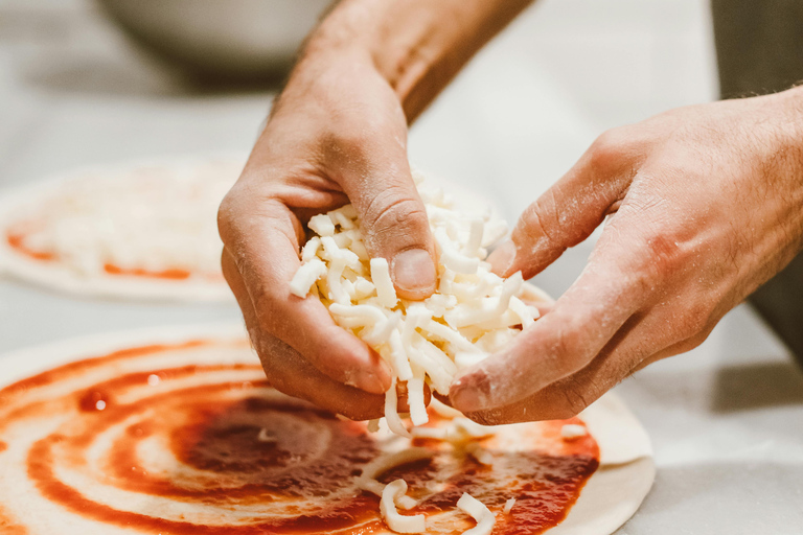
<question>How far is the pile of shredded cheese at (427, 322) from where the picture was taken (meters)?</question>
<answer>That's 0.424 meters.</answer>
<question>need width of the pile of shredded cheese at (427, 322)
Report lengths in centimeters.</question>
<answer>Just about 8.4 centimeters.</answer>
